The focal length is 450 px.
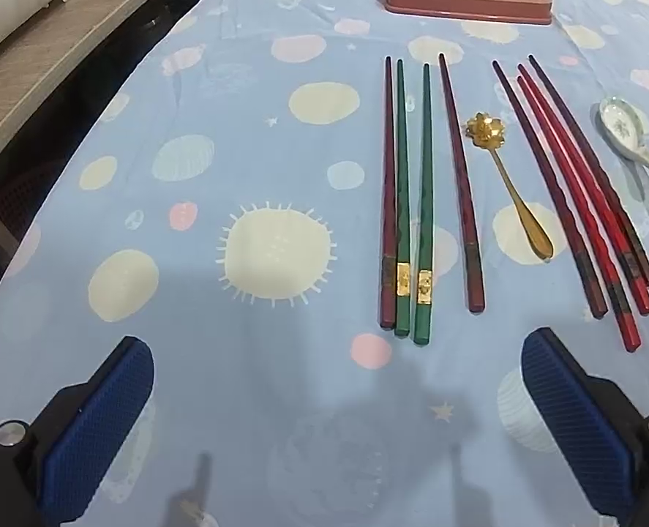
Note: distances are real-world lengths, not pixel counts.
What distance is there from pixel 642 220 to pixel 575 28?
274 millimetres

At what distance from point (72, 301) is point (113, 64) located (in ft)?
1.691

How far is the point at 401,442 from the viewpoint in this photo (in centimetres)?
18.7

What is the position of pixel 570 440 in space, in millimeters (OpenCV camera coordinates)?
(53, 41, 83)

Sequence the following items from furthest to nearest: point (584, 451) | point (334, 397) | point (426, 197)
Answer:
point (426, 197), point (334, 397), point (584, 451)

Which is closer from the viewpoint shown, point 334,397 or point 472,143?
point 334,397

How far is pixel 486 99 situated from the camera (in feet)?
1.018

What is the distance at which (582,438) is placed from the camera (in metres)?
0.078

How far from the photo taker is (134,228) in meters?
0.268

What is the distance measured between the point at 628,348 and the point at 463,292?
9.7cm

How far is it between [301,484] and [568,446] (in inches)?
5.03

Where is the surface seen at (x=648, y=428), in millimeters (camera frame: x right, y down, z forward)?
(60, 34, 65)

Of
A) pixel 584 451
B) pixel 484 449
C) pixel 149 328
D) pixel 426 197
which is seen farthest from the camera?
pixel 426 197

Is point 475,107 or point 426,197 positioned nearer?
point 426,197

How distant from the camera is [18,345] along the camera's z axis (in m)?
0.226

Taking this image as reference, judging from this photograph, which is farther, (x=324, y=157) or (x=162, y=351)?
(x=324, y=157)

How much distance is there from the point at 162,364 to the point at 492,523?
0.173m

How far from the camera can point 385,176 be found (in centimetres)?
27.5

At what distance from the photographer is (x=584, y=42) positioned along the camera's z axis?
36.2 centimetres

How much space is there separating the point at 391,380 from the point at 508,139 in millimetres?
190

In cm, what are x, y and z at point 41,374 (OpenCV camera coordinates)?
(-16.0, 6.8, 21.5)

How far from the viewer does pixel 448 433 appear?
0.186 metres

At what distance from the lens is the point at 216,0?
45.8cm
